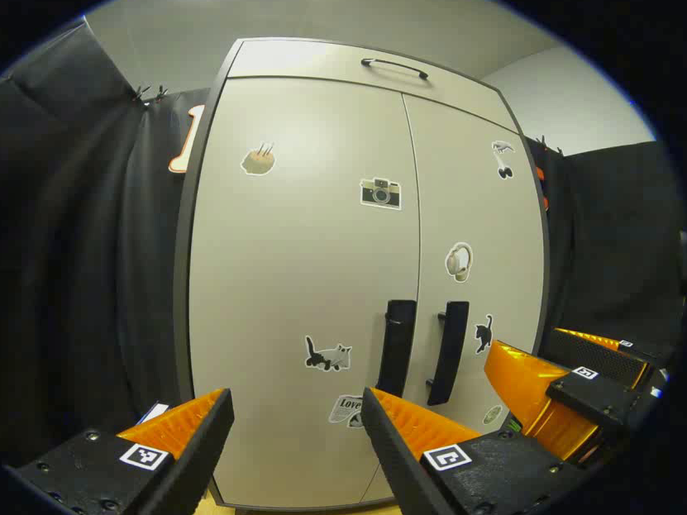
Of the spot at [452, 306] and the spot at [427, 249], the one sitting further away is the spot at [427, 249].
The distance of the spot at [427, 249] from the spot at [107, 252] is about 79.8 cm.
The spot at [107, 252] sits 53.3 cm from the camera.
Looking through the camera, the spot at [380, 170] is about 29.9 cm away.
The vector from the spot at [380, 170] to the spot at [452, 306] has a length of 19.0 cm.
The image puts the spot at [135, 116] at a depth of 57.2 cm.
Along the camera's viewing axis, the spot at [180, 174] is 64.8 cm out.
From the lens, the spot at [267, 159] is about 27.3 cm away.
